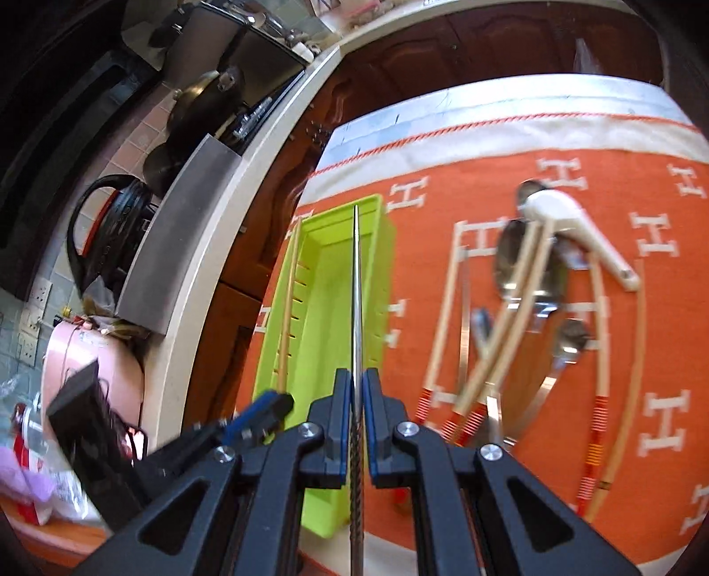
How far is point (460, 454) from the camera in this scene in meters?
0.071

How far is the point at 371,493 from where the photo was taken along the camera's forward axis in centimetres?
18.7

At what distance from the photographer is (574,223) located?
0.149 metres

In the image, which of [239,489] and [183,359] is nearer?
[239,489]

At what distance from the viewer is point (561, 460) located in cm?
11.9

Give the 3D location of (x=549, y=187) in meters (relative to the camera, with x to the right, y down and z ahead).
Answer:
(0.179, -0.109, 0.185)

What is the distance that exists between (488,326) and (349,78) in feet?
2.784

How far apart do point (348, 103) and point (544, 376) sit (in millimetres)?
802

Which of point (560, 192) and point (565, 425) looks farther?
point (560, 192)

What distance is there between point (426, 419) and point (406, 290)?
0.113 m

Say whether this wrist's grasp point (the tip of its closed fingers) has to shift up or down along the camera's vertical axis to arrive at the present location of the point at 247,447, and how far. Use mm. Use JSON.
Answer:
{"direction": "down", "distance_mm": 50}

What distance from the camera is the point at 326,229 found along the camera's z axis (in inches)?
11.84

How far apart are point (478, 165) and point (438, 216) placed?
3.08 inches

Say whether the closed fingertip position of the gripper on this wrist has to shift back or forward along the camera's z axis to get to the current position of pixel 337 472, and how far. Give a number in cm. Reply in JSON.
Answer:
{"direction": "back", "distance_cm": 6.2}

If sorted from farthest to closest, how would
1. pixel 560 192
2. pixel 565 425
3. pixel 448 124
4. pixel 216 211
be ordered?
pixel 216 211, pixel 448 124, pixel 560 192, pixel 565 425

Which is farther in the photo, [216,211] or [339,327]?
[216,211]

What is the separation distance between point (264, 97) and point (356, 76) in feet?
1.077

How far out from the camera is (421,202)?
0.876 ft

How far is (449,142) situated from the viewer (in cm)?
27.4

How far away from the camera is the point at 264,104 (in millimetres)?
578

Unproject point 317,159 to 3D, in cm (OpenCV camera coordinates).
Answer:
(-8.6, -32.6, 54.0)

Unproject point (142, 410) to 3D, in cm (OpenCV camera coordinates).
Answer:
(-37.2, 18.2, 33.7)

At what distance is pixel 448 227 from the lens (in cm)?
23.8

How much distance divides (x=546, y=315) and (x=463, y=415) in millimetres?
93

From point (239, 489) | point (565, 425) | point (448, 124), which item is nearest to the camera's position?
point (239, 489)

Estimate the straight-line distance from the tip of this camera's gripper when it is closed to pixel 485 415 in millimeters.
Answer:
98

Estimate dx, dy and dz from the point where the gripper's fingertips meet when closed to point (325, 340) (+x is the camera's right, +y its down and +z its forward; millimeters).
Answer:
(-32, -1, 144)
